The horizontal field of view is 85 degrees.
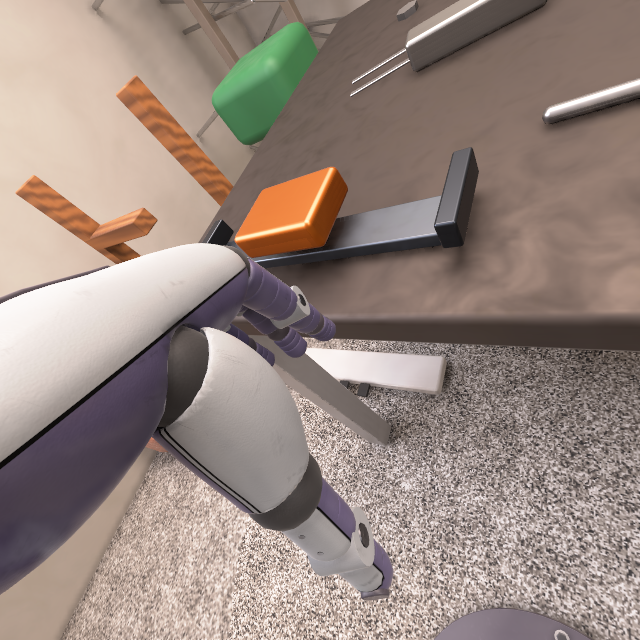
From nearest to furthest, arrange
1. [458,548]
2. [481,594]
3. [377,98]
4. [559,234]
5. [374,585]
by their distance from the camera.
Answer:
[374,585], [559,234], [377,98], [481,594], [458,548]

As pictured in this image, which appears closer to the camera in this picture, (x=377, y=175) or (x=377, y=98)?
(x=377, y=175)

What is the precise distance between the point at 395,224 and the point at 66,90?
1805 millimetres

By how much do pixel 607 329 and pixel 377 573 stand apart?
0.236 m

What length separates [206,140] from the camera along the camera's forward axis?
78.88 inches

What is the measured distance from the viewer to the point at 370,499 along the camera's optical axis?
109.4 cm

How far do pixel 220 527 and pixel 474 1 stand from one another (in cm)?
163.0

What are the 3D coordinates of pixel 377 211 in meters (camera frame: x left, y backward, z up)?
(-0.069, -0.418, 0.131)

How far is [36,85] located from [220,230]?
1.486 meters

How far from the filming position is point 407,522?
1.004 meters

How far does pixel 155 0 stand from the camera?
1768 millimetres

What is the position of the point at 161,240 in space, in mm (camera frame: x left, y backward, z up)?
(820, -1795, 411)

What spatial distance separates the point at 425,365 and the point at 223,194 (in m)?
0.897

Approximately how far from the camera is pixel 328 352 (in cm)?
146.4

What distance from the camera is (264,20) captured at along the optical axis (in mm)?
2157

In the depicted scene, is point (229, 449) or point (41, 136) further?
point (41, 136)

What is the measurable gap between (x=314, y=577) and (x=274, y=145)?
1.216 m

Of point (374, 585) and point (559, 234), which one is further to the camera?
point (559, 234)

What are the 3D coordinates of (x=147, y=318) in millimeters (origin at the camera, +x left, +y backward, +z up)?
(36, -72, 0)

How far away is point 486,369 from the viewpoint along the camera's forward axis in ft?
3.679

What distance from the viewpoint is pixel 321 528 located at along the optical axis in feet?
0.348

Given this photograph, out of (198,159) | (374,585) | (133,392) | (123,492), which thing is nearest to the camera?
(133,392)

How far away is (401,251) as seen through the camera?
385 mm
